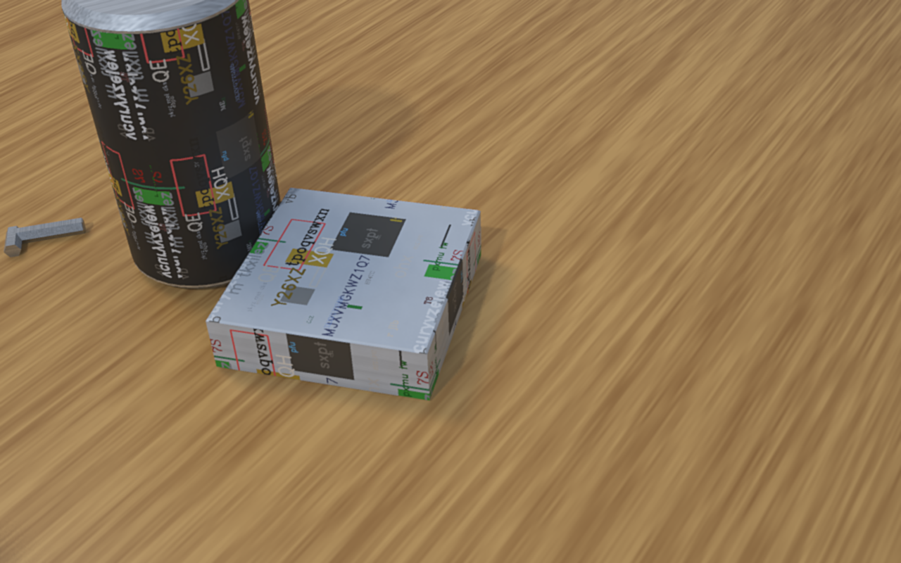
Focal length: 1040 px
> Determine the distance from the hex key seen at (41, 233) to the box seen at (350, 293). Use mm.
about 160 mm
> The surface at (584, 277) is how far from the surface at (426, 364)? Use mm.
about 96 mm
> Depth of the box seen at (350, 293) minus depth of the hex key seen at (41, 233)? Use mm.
about -68 mm
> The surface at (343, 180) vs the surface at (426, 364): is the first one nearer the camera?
no
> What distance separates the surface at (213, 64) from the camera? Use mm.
about 371 mm
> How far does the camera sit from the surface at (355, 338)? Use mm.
about 369 mm
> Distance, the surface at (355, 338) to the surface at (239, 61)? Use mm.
about 111 mm
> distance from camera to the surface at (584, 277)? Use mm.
about 431 mm
